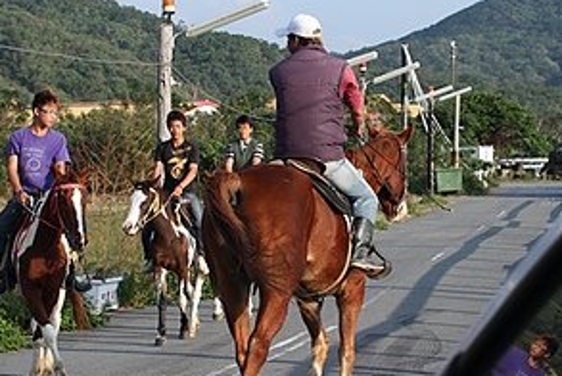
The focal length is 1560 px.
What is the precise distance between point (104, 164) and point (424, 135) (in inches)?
1776

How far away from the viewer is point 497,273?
24443mm

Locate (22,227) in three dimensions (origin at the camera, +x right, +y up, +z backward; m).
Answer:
(-2.16, -0.33, -13.09)

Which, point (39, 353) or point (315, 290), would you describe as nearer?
point (315, 290)

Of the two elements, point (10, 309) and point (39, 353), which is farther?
point (10, 309)

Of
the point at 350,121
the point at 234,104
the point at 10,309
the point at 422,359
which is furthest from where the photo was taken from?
the point at 234,104

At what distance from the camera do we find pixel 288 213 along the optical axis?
978 centimetres

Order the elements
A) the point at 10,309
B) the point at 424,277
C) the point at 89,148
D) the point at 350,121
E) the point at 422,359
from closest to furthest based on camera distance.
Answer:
the point at 350,121, the point at 422,359, the point at 10,309, the point at 424,277, the point at 89,148

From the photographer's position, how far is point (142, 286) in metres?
24.0

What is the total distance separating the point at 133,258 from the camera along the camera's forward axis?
86.9 ft

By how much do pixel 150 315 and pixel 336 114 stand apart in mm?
11903

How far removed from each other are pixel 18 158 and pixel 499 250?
1914 cm

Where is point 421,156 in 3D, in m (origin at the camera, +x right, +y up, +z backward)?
(7.13, 1.61, -79.41)

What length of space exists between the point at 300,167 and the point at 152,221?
25.1 feet

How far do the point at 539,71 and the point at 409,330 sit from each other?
641 centimetres

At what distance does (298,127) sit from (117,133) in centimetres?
2938

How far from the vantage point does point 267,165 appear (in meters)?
9.90

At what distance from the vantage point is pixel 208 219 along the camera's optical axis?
394 inches

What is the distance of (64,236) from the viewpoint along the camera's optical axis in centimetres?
1280

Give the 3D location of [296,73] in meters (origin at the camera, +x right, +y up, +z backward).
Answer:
(0.10, 0.73, -9.99)

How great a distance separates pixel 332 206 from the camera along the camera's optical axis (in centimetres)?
1020

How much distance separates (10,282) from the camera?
13423 mm

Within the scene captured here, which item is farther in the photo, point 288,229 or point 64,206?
point 64,206
